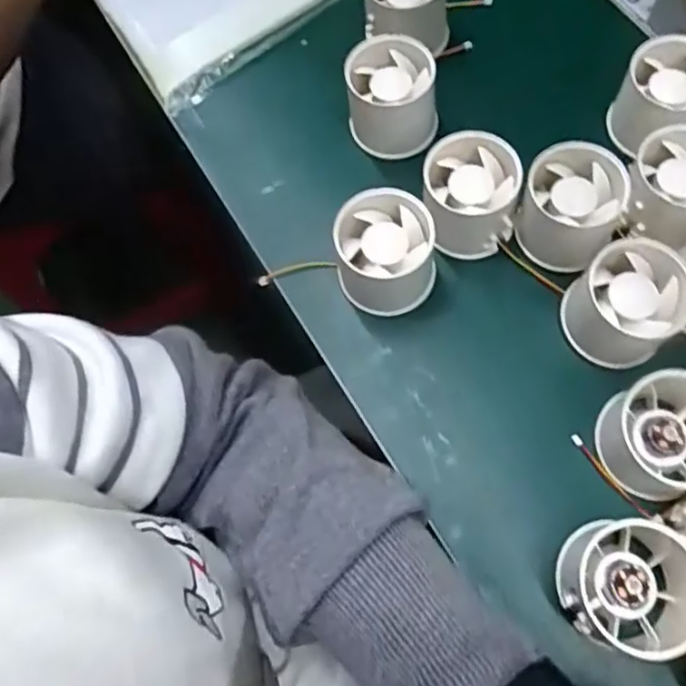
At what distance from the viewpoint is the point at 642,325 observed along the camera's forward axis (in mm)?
311

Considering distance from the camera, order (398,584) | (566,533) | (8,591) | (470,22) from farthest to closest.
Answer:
(470,22) > (566,533) > (398,584) > (8,591)

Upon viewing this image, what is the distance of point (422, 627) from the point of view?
0.250 m

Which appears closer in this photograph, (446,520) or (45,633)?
(45,633)

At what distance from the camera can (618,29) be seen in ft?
1.364

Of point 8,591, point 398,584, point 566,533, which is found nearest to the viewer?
point 8,591

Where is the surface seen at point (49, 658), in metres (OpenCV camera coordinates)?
(-0.078, 0.084, 0.190)

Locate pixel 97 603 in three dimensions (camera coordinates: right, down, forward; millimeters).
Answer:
(-72, 77, 207)

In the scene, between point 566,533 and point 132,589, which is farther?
point 566,533

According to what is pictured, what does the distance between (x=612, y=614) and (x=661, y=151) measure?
0.237 m

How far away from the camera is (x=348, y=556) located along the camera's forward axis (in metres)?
0.263

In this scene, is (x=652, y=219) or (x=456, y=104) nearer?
(x=652, y=219)

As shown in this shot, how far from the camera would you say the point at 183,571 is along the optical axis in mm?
246

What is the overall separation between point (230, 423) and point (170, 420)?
3.2 cm

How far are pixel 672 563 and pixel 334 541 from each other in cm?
16.5

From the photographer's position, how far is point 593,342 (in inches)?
12.49

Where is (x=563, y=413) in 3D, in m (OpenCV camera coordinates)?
(0.116, 0.037, 0.337)

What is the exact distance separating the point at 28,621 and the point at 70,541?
24 millimetres

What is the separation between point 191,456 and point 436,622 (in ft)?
0.382

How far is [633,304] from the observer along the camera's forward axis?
313 millimetres

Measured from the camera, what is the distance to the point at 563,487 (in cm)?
32.7

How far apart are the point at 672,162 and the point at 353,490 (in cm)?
24.0

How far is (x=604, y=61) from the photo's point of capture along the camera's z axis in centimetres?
42.3
